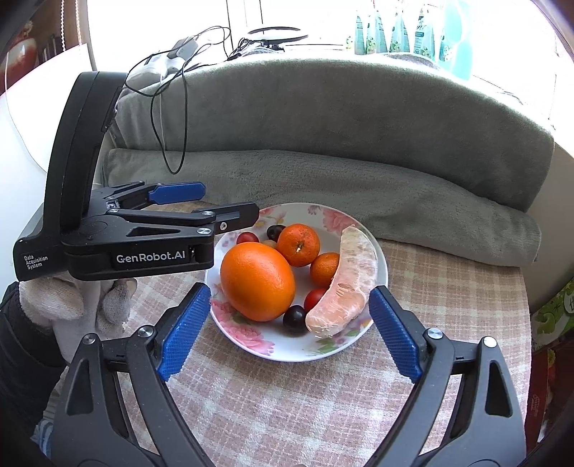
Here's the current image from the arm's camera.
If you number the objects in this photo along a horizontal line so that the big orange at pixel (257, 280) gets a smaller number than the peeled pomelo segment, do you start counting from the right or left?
left
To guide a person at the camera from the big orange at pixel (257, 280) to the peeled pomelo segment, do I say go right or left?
right
